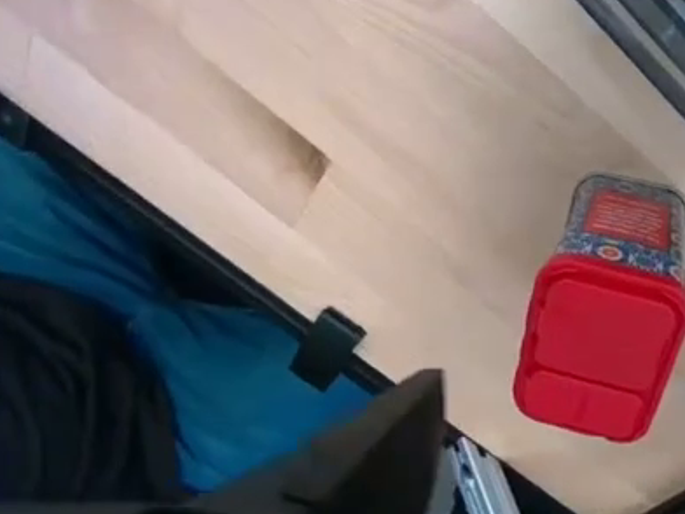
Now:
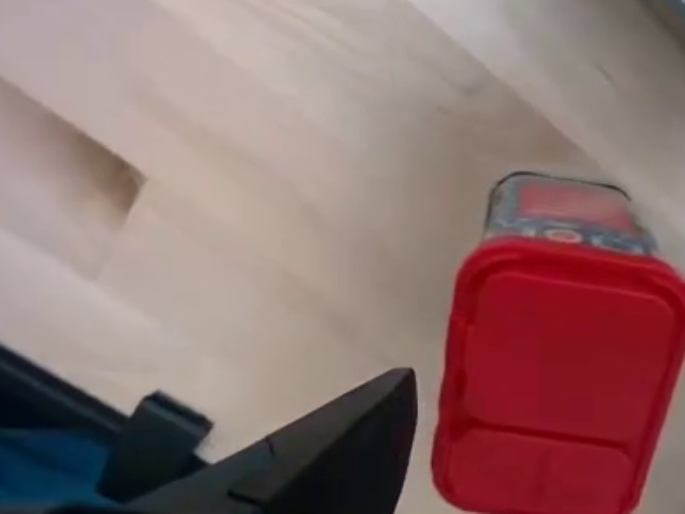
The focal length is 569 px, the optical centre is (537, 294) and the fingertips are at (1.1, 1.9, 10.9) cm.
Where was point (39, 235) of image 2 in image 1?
[260, 194]
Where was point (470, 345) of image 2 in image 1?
[542, 321]
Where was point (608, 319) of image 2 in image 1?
[632, 315]
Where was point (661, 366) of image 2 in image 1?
[665, 348]
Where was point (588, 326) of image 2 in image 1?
[618, 318]
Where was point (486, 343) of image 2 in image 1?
[552, 321]
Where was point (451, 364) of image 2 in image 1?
[529, 329]
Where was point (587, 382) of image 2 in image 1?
[616, 352]
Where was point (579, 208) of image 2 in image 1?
[631, 224]
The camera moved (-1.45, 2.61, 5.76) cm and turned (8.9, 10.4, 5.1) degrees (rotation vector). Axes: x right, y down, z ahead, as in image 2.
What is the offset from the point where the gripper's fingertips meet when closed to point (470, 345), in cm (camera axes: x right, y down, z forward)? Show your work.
Same point in image 1: (542, 321)
Lens distortion: small
With the camera's turn undone = (542, 321) rotated by (-8.9, -10.4, -5.1) degrees = (443, 416)
Shift in y = 416 - 345 = 71 px
Pixels from centre = 416 - 294 = 122 px
Depth = (focal length · move down - pixels from centre · move ahead) / shift = (569 · 2.61 - 122 · 5.76) / 71 = (1485.09 - 702.72) / 71 = 782.37 / 71 = 11.0 cm
Right of the camera = (x - centre x) · depth / focal length = (470 - 537) · 11.0 / 569 = -1.3 cm
Down from the camera = (y - centre y) · depth / focal length = (345 - 294) · 11.0 / 569 = 1.0 cm
Offset = (right, down, depth) - fingertips = (-1.3, 1.0, 11.0) - (1.1, 1.9, 10.9) = (-2.4, -0.9, 0.1) cm
Between the fingers? maybe
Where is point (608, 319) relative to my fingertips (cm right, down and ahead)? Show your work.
Same point in image 1: (632, 315)
Lens distortion: small
With the camera's turn undone = (632, 315) rotated by (-8.9, -10.4, -5.1) degrees = (534, 400)
Shift in y = 400 - 319 = 81 px
Pixels from centre = 400 - 294 = 106 px
Depth = (focal length · move down - pixels from centre · move ahead) / shift = (569 · 2.61 - 106 · 5.76) / 81 = (1485.09 - 610.56) / 81 = 874.53 / 81 = 10.8 cm
Right of the camera = (x - centre x) · depth / focal length = (608 - 537) · 10.8 / 569 = 1.3 cm
Down from the camera = (y - centre y) · depth / focal length = (319 - 294) · 10.8 / 569 = 0.5 cm
Offset = (right, down, depth) - fingertips = (1.3, 0.5, 10.8) - (1.1, 1.9, 10.9) = (0.2, -1.4, -0.1) cm
Between the fingers? maybe
